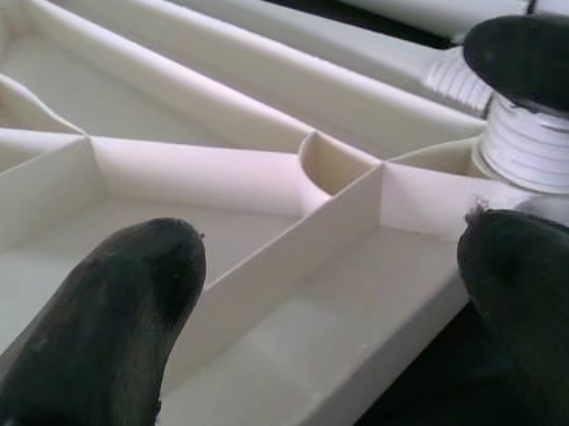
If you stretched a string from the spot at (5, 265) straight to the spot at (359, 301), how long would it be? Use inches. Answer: Approx. 5.2 in.
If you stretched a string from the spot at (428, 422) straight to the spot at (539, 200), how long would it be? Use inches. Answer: Approx. 3.4 in.
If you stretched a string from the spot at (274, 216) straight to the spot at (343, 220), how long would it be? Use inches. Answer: Approx. 1.1 in.
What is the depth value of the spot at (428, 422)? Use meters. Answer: Approx. 0.163 m.
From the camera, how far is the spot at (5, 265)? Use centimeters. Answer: Approx. 19.6 cm.
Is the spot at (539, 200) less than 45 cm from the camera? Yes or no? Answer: Yes.
